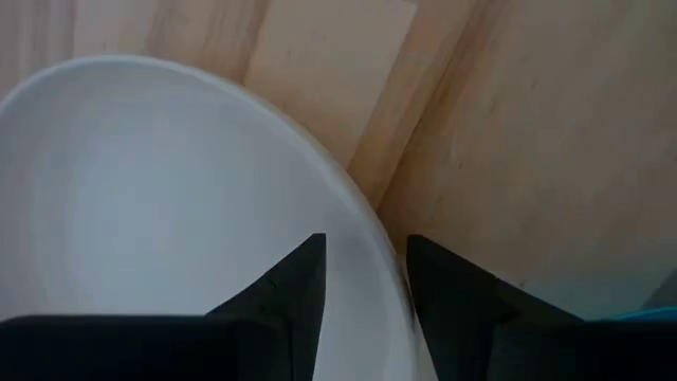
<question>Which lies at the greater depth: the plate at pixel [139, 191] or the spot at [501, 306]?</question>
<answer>plate at pixel [139, 191]</answer>
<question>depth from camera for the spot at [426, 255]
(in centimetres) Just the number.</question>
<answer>8.9</answer>
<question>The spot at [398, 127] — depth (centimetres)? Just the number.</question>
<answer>10.3</answer>
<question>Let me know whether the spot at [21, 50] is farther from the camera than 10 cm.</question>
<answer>Yes.</answer>
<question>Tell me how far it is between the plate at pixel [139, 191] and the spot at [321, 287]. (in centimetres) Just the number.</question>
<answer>8.4</answer>
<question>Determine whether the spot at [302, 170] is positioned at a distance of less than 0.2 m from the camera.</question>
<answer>Yes.</answer>
